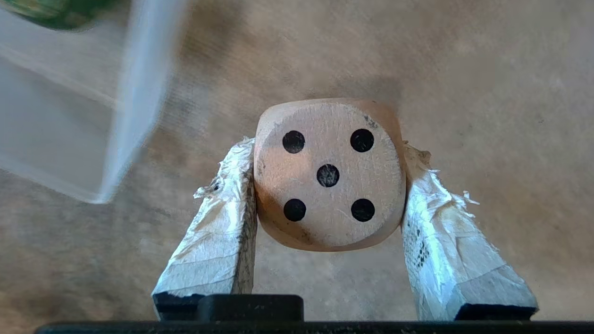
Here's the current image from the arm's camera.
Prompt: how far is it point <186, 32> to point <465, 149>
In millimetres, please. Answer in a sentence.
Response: The distance separating point <186, 32> and point <465, 149> is roughly 224mm.

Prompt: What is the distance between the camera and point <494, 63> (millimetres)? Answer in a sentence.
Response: As far as I can tell, point <494, 63> is 201mm from the camera.

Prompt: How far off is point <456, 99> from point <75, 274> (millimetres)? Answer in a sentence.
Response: The distance separating point <75, 274> and point <456, 99> is roughly 452mm.

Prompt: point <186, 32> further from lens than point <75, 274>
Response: no

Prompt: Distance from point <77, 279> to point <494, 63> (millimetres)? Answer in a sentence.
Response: A string stretched from point <494, 63> to point <77, 279> would measure 489mm.

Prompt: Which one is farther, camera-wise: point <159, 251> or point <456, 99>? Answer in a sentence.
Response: Between point <159, 251> and point <456, 99>, the one lying at greater depth is point <159, 251>.

